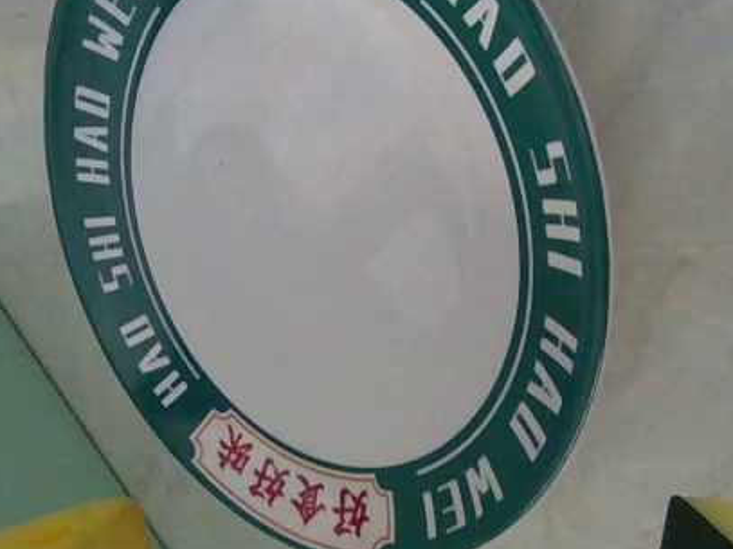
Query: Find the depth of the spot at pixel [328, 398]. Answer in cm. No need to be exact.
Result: around 20 cm
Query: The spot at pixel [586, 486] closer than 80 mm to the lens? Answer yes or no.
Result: no
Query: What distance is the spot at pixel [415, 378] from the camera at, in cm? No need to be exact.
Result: around 18 cm
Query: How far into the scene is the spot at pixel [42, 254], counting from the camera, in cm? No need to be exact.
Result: around 28 cm
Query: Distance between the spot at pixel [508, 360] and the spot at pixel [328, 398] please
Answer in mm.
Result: around 64 mm
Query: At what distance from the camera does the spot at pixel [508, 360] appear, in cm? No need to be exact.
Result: around 15 cm
